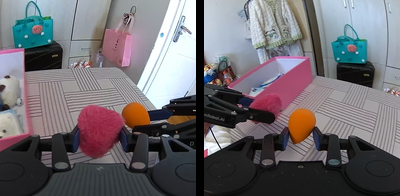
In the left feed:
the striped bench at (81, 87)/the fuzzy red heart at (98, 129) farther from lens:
The striped bench.
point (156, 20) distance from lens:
0.71 metres.
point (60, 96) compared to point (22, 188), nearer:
Point (22, 188).
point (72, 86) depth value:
0.42 metres.
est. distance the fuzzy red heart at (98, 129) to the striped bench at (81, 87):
0.30 metres.
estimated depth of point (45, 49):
0.88 metres.
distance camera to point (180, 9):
0.61 metres.
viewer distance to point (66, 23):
1.01 metres.
